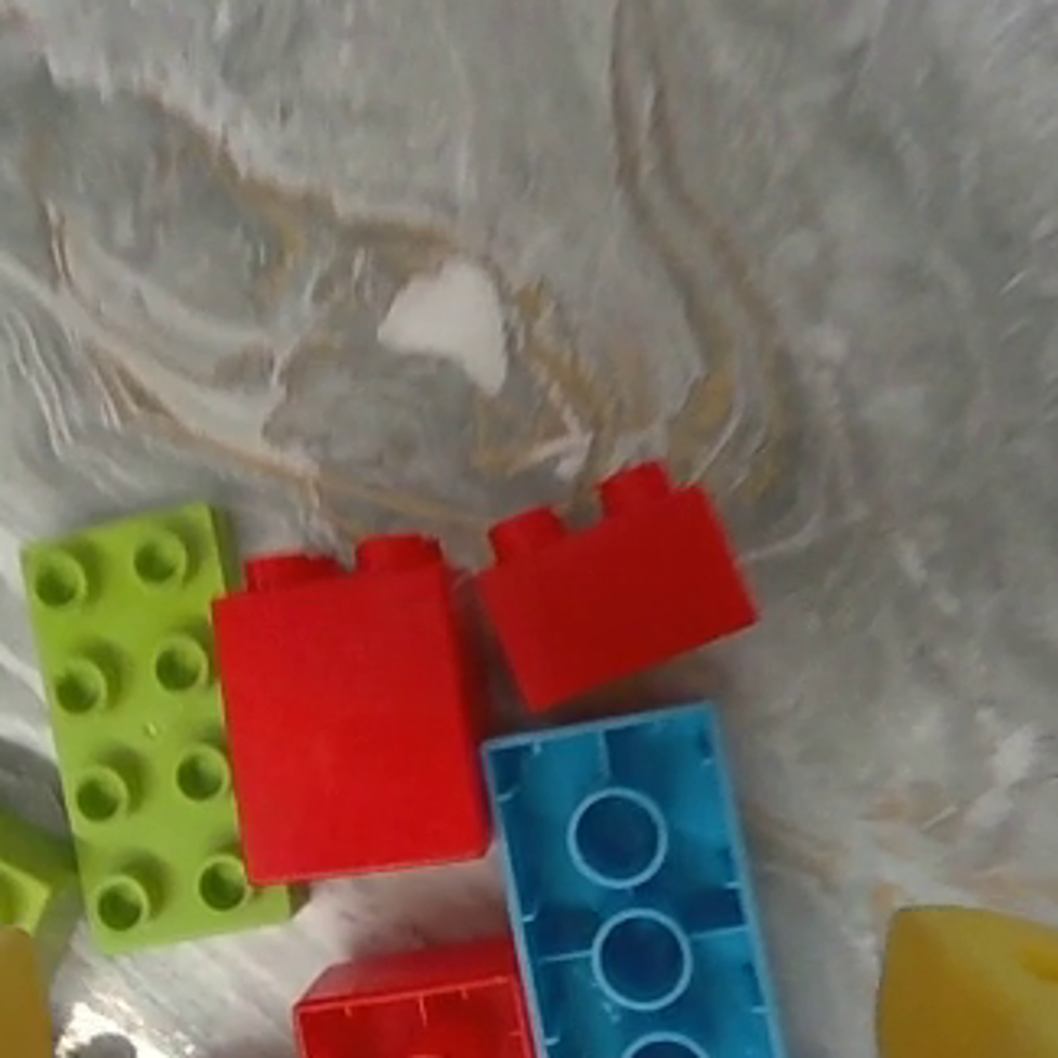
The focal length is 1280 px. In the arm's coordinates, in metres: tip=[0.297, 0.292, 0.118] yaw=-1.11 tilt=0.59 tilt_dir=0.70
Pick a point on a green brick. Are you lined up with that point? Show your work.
Green brick: at (122, 594)
Going straight down, the gripper lands at: (553, 832)
Offset right in the image: about -0.064 m
Offset up in the image: about 0.034 m
Image right, in the arm's axes = (cos(yaw), sin(yaw)) = (cos(-1.11), sin(-1.11)) = (0.445, -0.896)
Image up, in the arm's axes = (-sin(yaw), cos(yaw)) = (0.896, 0.445)
Move = offset right * image right + offset up * image up = -0.064 * (0.445, -0.896) + 0.034 * (0.896, 0.445) = (0.002, 0.072) m
Goal = tip + move = (0.297, 0.292) + (0.002, 0.072) = (0.299, 0.364) m
Length of the move = sqrt(0.002^2 + 0.072^2) = 0.072 m
Lined up (within 0.02 m)? 0.072 >= 0.02, so no
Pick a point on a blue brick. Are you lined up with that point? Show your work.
Blue brick: at (642, 952)
Going straight down, the gripper lands at: (553, 832)
Offset right in the image: about 0.011 m
Offset up in the image: about -0.016 m
Image right, in the arm's axes = (cos(yaw), sin(yaw)) = (cos(-1.11), sin(-1.11)) = (0.445, -0.896)
Image up, in the arm's axes = (-sin(yaw), cos(yaw)) = (0.896, 0.445)
Move = offset right * image right + offset up * image up = 0.011 * (0.445, -0.896) + (-0.016) * (0.896, 0.445) = (-0.009, -0.017) m
Goal = tip + move = (0.297, 0.292) + (-0.009, -0.017) = (0.288, 0.275) m
Length of the move = sqrt((-0.009)^2 + (-0.017)^2) = 0.019 m
Lined up (within 0.02 m)? 0.019 < 0.02, so yes
